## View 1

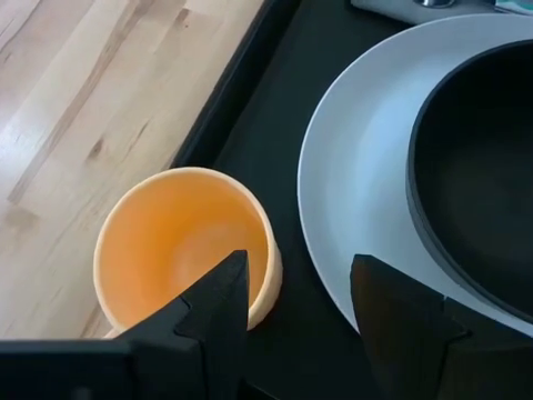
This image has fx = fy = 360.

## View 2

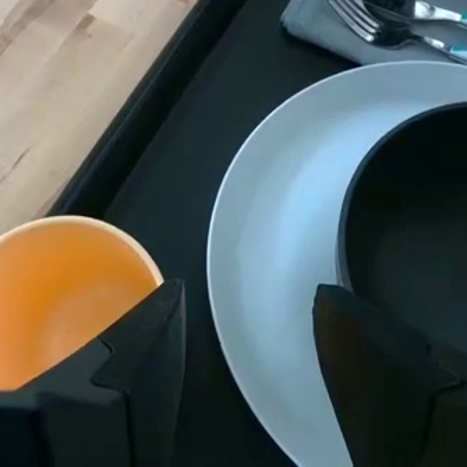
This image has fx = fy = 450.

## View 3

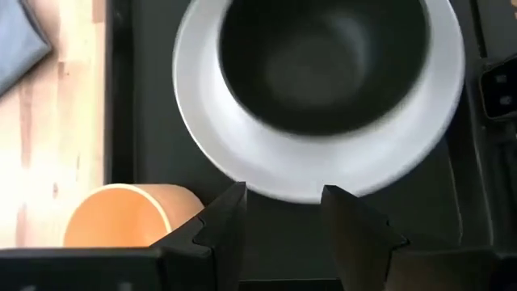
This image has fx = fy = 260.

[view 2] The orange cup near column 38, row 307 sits 16.8 cm from the gripper's fingertips.
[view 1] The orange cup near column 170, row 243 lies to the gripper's left.
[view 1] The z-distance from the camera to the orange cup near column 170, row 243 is 24.5 cm.
